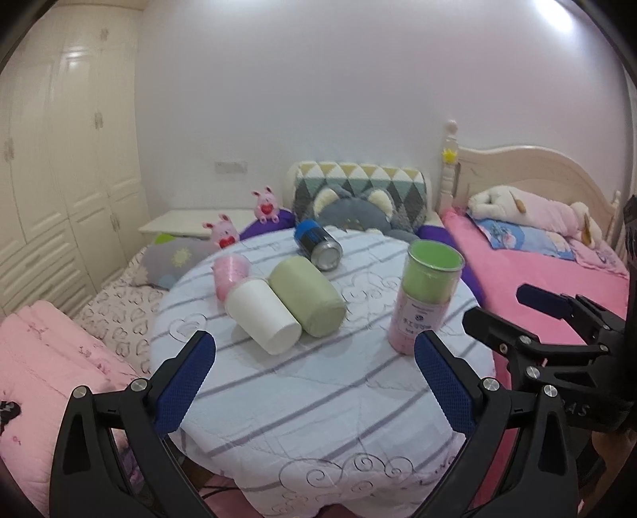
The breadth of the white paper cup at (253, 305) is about 5.8 cm.
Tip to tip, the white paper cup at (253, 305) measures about 10.5 cm.
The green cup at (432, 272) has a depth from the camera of 22.4 cm.
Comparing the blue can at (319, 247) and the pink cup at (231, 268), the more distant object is the blue can.
